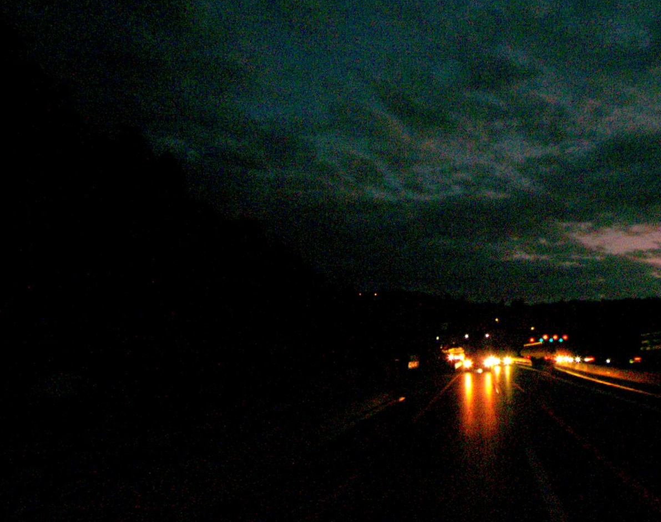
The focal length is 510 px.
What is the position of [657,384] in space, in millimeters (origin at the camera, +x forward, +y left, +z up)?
(13755, -10230, -3681)

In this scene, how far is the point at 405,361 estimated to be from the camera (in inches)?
2429

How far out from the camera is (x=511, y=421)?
1109 cm

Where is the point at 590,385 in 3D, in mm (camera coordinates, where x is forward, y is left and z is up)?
(20815, -11733, -5478)

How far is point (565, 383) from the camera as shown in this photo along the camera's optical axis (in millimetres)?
23345

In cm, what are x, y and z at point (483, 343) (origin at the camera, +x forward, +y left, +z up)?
(4565, -1396, -735)

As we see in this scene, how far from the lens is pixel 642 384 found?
15.2 m

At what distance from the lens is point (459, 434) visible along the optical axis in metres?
9.77

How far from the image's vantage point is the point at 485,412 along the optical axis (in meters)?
13.2

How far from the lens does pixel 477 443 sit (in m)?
8.60

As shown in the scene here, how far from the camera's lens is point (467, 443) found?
8691 millimetres

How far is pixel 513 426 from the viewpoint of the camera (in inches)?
406
